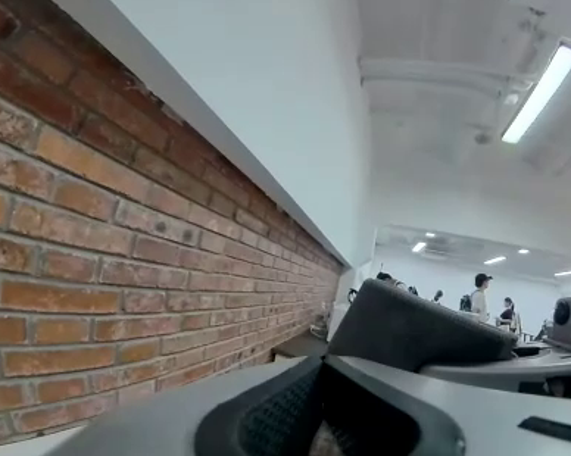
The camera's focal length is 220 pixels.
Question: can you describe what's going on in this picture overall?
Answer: it's a tilted, wide view of a bright indoor room with a brick wall running along the left and white surfaces above it. dark gripper parts and a big dark grey padded-looking object sit in the foreground. a few people are in the background on the right, under long ceiling lights.

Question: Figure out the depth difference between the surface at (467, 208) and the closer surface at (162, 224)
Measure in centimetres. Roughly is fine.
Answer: 191

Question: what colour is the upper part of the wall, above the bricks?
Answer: white

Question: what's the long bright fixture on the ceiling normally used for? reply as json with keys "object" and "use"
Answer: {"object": "ceiling light", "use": "lighting up the room"}

